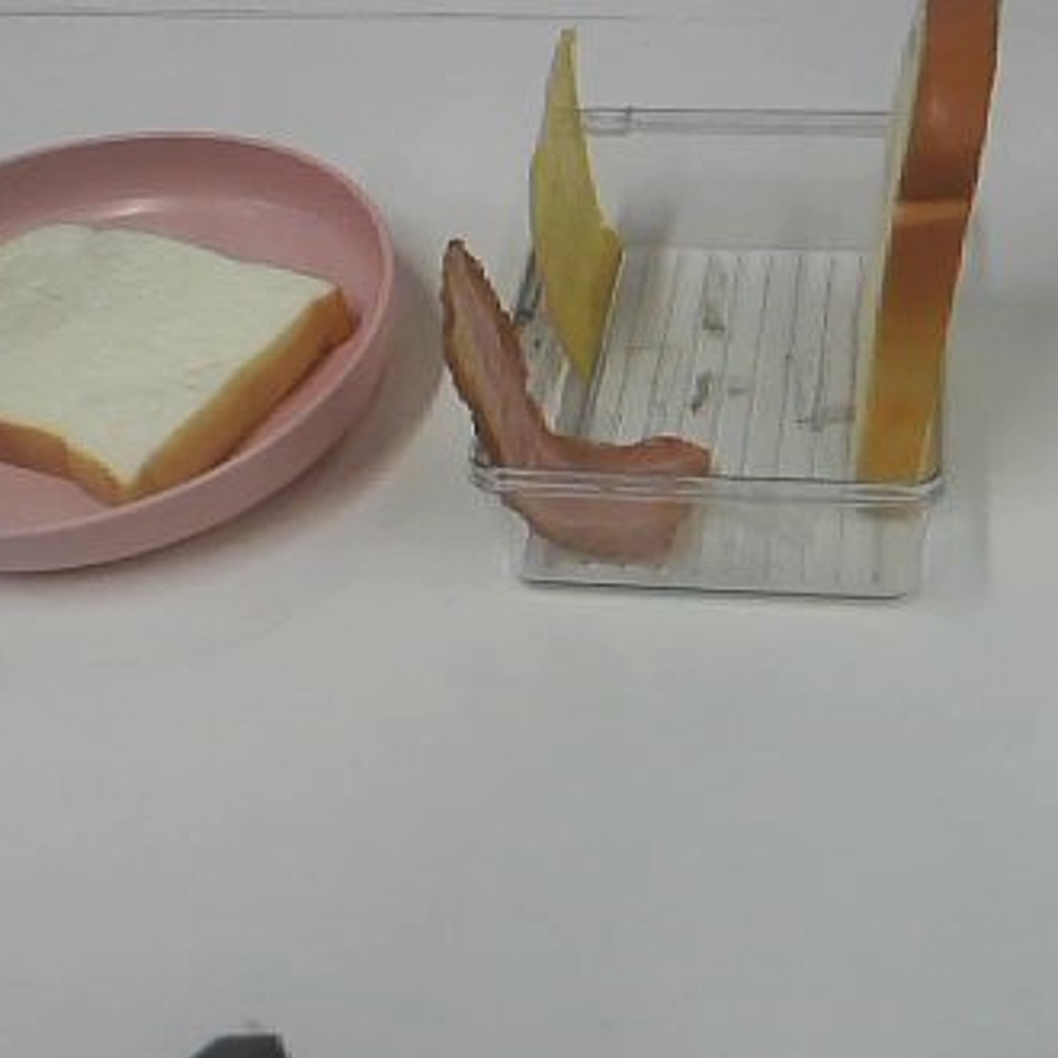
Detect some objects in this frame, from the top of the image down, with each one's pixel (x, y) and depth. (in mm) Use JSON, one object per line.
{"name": "white bread slice", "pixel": [947, 75], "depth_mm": 415}
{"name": "yellow cheese slice", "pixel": [575, 248], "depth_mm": 535}
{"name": "brown bacon slice", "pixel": [482, 351], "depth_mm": 441}

